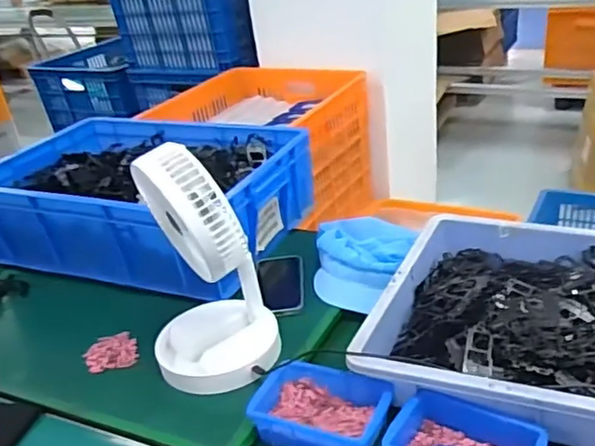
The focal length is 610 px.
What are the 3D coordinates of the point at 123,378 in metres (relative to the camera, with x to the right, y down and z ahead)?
(-0.221, 0.202, 0.773)

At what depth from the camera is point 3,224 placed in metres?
0.993

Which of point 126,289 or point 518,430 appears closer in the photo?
point 518,430

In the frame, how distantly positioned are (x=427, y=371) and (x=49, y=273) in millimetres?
682

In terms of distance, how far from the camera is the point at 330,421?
68.3 centimetres

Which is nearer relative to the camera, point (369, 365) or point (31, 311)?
point (369, 365)

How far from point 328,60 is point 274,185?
1.124 metres

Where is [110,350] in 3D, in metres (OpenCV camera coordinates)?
(-0.250, 0.174, 0.820)

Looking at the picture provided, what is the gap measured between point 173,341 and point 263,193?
271mm

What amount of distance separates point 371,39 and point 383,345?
147.1 centimetres

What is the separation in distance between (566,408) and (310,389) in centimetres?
29.3

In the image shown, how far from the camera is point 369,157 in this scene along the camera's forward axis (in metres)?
1.818

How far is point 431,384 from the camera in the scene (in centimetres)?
63.5

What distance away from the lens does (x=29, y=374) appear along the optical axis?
788 mm

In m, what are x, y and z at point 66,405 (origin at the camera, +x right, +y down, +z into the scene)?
(-0.277, 0.223, 0.730)

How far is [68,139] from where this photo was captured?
3.996 feet

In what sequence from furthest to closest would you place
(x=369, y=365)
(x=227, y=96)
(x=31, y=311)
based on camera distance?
(x=227, y=96) → (x=31, y=311) → (x=369, y=365)

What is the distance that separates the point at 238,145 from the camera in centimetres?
109.1

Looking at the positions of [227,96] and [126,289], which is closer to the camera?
[126,289]

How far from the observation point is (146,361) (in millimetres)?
805

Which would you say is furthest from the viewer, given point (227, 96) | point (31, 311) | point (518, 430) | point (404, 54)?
point (404, 54)

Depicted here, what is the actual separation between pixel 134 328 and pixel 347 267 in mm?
341

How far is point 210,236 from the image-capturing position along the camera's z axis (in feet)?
2.111
